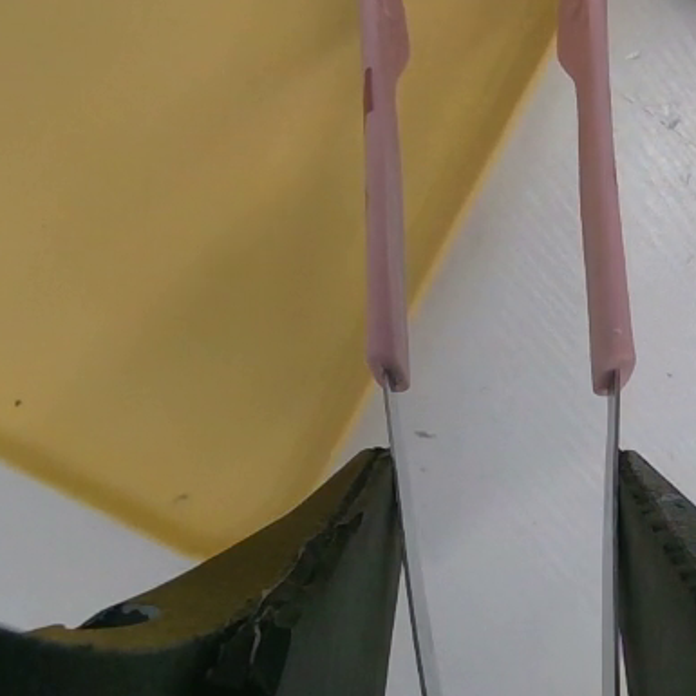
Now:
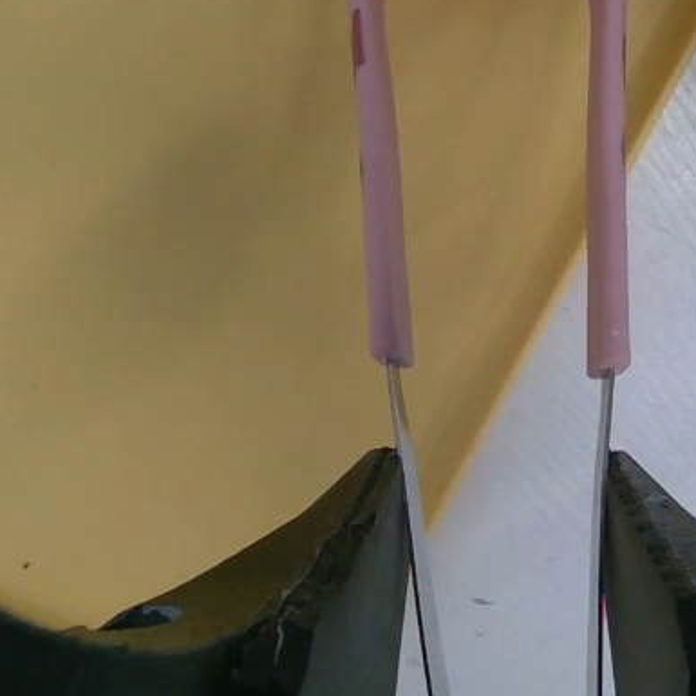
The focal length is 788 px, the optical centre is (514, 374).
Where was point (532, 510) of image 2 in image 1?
[464, 340]
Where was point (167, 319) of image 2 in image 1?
[140, 160]
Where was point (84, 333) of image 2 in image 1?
[68, 176]
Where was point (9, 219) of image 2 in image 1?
[8, 71]
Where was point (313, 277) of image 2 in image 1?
[267, 116]
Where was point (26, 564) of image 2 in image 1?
[8, 408]
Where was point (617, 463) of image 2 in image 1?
on the gripper
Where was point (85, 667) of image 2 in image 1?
on the gripper
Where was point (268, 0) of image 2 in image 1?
out of view
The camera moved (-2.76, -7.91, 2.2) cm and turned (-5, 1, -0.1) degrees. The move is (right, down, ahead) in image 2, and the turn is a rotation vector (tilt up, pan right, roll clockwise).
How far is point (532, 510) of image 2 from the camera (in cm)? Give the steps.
Same point in image 1: (464, 340)
Lens distortion: small
Corrected for the turn = (464, 340) rotated by (5, -1, 0.1) degrees = (450, 270)
Disparity in y = 270 − 510 = -240 px
Pixels from centre = 270 − 374 = -104 px
Depth = (focal length × move down − pixels from centre × move ahead) ÷ disparity = (788 × (-7.91) − (-104) × 2.2) ÷ (-240) = (-6233.08 − (-228.8)) ÷ (-240) = -6004.28 ÷ (-240) = 25.0 cm
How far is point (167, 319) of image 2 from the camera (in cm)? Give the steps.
Same point in image 1: (140, 160)
Lens distortion: small
Corrected for the turn = (140, 160) rotated by (5, -1, 0.1) degrees = (112, 81)
Disparity in y = 81 − 319 = -238 px
Pixels from centre = 81 − 374 = -293 px
Depth = (focal length × move down − pixels from centre × move ahead) ÷ disparity = (788 × (-7.91) − (-293) × 2.2) ÷ (-238) = (-6233.08 − (-644.6)) ÷ (-238) = -5588.48 ÷ (-238) = 23.5 cm
